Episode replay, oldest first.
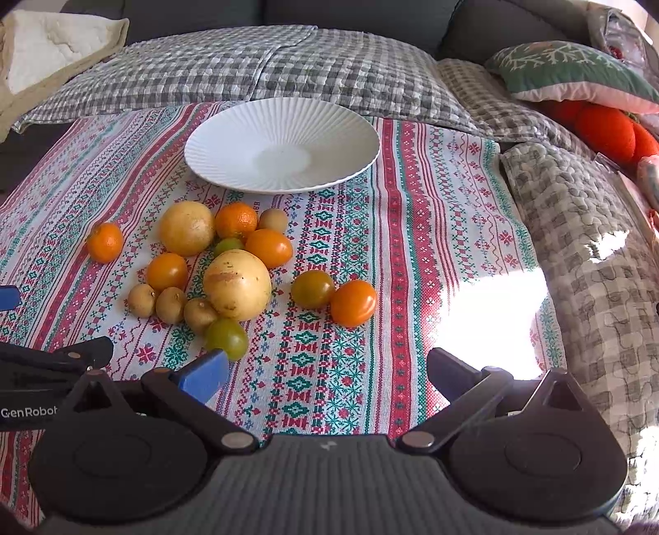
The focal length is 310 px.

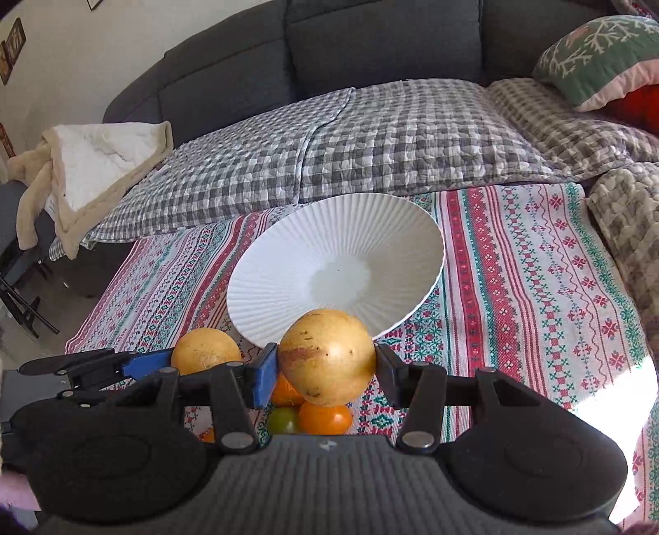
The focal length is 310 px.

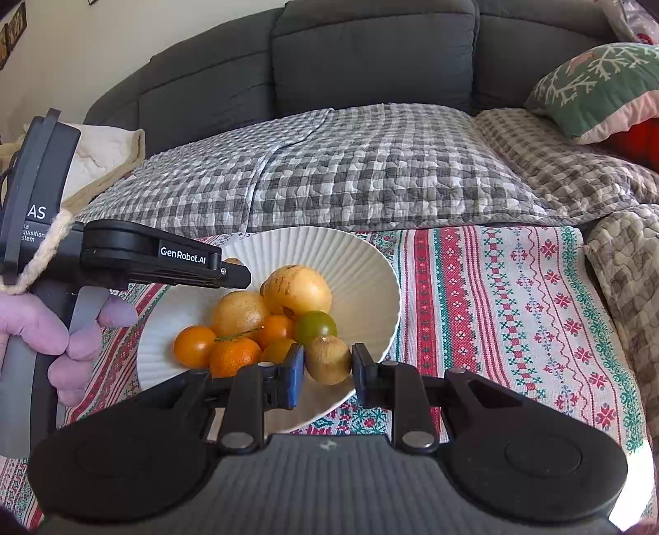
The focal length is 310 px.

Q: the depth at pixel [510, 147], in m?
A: 0.418 m
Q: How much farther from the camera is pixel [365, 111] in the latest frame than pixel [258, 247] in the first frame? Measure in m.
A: 0.405 m
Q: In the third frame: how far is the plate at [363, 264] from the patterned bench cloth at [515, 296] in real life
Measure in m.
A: 0.130 m
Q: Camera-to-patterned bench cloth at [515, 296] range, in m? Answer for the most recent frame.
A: 0.215 m
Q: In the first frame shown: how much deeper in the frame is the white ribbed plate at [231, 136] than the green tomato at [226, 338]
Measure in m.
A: 0.136 m
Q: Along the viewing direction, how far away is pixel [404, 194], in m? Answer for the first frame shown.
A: 0.297 m
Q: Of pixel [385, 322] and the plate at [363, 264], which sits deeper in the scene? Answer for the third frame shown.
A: the plate at [363, 264]
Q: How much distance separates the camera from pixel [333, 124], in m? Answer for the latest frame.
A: 0.605 m
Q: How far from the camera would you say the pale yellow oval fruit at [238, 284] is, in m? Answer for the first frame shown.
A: 0.192 m
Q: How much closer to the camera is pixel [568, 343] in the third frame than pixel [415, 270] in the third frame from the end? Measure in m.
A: 0.078 m
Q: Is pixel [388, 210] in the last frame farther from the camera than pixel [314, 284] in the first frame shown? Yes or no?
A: yes
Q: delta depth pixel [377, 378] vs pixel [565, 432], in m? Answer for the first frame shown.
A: 0.149 m
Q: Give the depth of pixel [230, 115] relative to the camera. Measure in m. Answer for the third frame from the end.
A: 0.331 m
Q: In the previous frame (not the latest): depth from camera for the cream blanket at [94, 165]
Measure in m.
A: 0.930 m
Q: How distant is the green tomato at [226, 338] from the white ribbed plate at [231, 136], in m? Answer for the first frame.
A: 0.253 m
